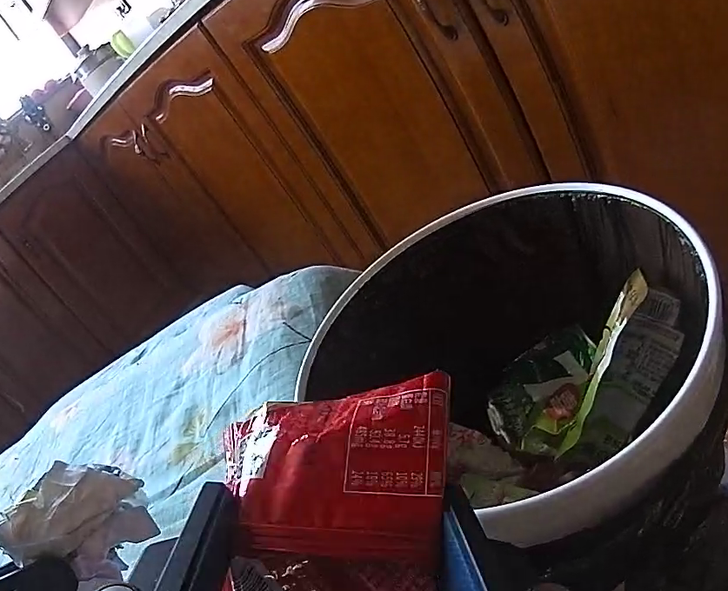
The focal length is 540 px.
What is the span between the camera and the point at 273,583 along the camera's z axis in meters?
0.099

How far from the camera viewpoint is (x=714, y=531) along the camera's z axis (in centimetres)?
16.1

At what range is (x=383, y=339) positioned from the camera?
303 mm

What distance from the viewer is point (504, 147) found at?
2.270 ft

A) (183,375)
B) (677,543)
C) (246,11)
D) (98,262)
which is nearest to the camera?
(677,543)

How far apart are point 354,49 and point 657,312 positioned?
0.613m

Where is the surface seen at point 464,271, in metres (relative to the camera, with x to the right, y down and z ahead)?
(0.060, -0.015, 0.319)

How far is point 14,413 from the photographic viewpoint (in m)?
1.350

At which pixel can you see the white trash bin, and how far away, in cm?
[620, 473], 14.3 cm

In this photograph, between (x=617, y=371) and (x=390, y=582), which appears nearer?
(x=390, y=582)

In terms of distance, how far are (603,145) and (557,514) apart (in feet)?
1.883

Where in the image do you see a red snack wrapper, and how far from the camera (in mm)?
(342, 482), 104 mm

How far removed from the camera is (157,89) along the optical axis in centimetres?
103.3

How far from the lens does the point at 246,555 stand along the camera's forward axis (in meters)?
0.101

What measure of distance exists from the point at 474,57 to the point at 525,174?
0.581 feet

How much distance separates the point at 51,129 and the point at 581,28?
1.856 meters

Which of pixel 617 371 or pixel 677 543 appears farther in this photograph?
pixel 617 371

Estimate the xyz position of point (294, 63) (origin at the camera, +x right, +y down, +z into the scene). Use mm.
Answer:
(-103, -366, 787)

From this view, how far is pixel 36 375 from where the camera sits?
1.405 metres
